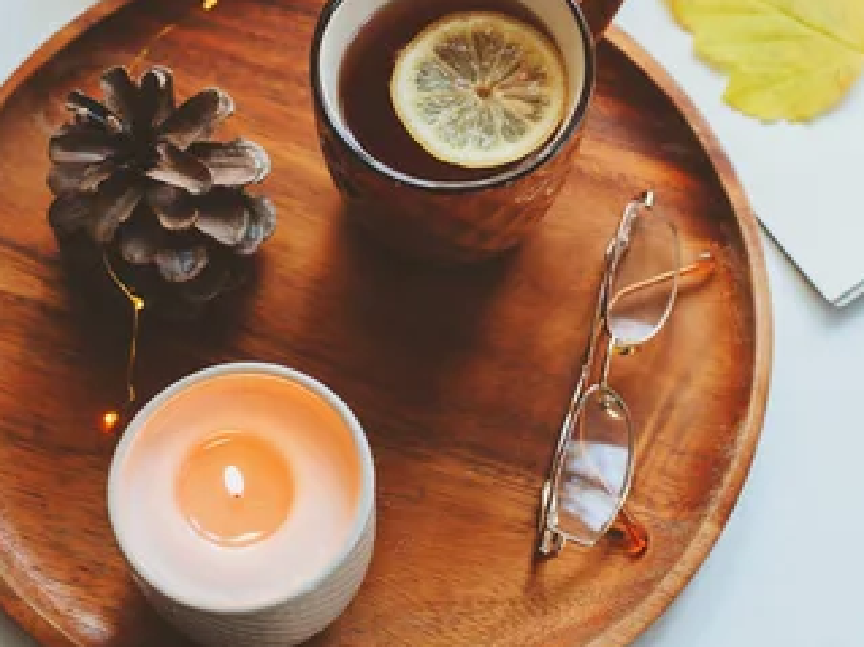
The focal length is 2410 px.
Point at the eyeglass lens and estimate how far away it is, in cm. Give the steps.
Location: (594, 466)
Opposite edges: (580, 540), (608, 388)
Span in pixels = √((608 - 580)² + (540 - 388)²) = 155 px
Actual span ≈ 5.2 cm
Distance from the camera = focal length × actual span / span in pixels = 2410 × 5.2 / 155 = 80.9 cm
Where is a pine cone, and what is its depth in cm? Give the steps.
Location: (158, 188)
Opposite edges: (77, 90), (236, 285)
Span in pixels = √((236 - 77)² + (285 - 90)²) = 252 px
Actual span ≈ 8.5 cm
Distance from the camera = focal length × actual span / span in pixels = 2410 × 8.5 / 252 = 81.3 cm
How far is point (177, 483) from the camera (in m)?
0.78
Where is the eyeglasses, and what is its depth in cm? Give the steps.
Location: (594, 396)
Opposite edges: (562, 550), (651, 193)
Span in pixels = √((651 - 562)² + (550 - 193)²) = 368 px
Actual span ≈ 12.7 cm
Distance from the camera = focal length × actual span / span in pixels = 2410 × 12.7 / 368 = 83.2 cm
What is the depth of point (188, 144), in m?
0.82
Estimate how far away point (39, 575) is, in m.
0.80
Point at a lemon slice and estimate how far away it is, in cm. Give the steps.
Location: (480, 87)
Opposite edges: (391, 87), (567, 93)
Span in pixels = √((567 - 391)² + (93 - 87)²) = 176 px
Actual span ≈ 6.0 cm
Distance from the camera = focal length × actual span / span in pixels = 2410 × 6.0 / 176 = 82.2 cm
